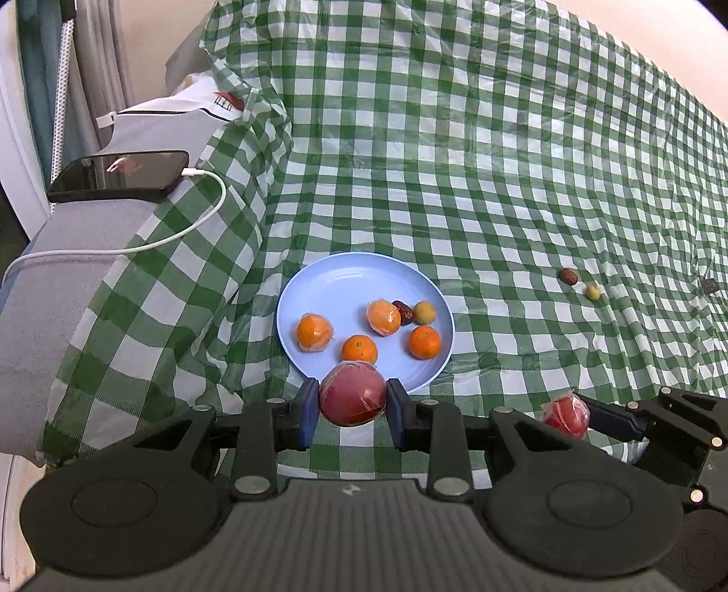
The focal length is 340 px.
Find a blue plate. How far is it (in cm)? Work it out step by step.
Position in the image: (337, 286)
Edge pixels: (277, 307), (453, 331)
Size in the image = √((453 − 277)² + (331 − 307)²) = 178 px
Physical size ≈ 20.1 cm
Distance = focal length × physical size / size in the image = 340 × 20.1 / 178 = 38.4 cm
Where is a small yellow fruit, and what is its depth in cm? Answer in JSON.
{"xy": [426, 315], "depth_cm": 38.9}
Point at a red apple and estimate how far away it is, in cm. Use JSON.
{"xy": [352, 393], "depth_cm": 13.4}
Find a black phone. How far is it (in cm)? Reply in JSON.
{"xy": [125, 175], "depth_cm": 26.9}
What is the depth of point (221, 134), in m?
0.386
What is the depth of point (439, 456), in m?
0.071
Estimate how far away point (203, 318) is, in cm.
27.0
